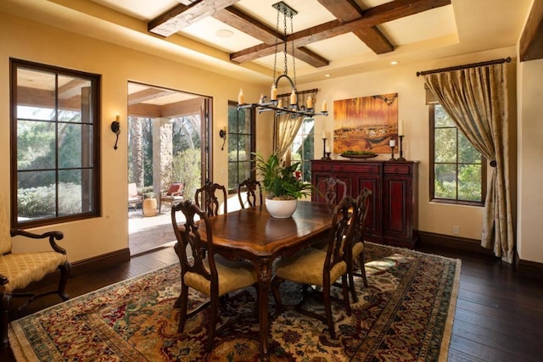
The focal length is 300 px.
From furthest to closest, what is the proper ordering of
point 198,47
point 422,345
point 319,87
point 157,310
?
point 319,87, point 198,47, point 157,310, point 422,345

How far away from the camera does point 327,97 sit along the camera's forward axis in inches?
211

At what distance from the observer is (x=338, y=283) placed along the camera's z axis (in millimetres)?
2928

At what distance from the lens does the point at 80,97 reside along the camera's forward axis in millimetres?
3508

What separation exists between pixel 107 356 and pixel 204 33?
11.4ft

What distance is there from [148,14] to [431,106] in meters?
3.96

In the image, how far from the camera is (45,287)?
3.08 metres

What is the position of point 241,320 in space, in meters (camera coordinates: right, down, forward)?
(-0.24, 1.12, 2.39)

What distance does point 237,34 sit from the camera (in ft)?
12.3

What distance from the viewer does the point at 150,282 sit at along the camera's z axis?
10.3ft

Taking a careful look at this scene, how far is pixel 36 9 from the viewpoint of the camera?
2.79 metres

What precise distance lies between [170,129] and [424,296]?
805cm

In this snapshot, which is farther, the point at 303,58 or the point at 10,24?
the point at 303,58

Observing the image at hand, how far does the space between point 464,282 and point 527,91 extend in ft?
7.16

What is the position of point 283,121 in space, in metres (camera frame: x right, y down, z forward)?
(0.24, -1.15, 5.77)

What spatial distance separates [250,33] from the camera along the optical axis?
140 inches

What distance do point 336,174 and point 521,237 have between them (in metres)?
2.42

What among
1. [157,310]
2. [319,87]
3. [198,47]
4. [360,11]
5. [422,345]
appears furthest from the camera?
[319,87]

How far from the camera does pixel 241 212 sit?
322 centimetres

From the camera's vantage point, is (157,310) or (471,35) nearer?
(157,310)

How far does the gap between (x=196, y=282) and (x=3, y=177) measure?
7.59 feet

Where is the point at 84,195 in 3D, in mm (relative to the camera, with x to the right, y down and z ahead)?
(-2244, 173, 3572)

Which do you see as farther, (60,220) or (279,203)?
(60,220)
